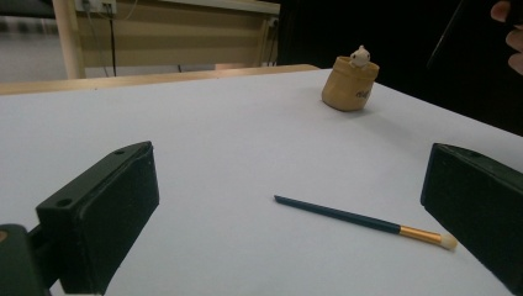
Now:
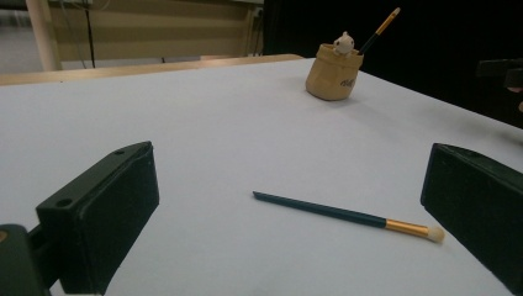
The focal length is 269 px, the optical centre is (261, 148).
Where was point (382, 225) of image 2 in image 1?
[397, 231]
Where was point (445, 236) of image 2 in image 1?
[457, 243]
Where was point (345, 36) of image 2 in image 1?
[361, 49]
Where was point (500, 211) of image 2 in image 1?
on the gripper
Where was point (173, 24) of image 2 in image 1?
[190, 33]
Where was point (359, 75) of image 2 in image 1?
[374, 87]
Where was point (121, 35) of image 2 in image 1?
[141, 43]
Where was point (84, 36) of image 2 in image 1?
[107, 44]
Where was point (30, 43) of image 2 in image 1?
[55, 50]
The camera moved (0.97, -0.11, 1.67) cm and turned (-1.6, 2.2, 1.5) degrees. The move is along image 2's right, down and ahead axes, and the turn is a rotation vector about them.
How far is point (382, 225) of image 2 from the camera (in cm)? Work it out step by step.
Match in image 1: (397, 231)
Lens distortion: small
Without the rotation = (397, 231) rotated by (1.6, -2.2, -1.5) degrees = (385, 218)
Parallax in y = 218 − 225 = -7 px, too small to triangulate
Depth ≈ 21.4 cm
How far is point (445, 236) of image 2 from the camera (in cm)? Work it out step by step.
Match in image 1: (457, 243)
Lens distortion: small
Without the rotation = (457, 243) rotated by (1.6, -2.2, -1.5) degrees = (442, 227)
Parallax in y = 227 − 236 = -9 px, too small to triangulate
Depth ≈ 22.1 cm
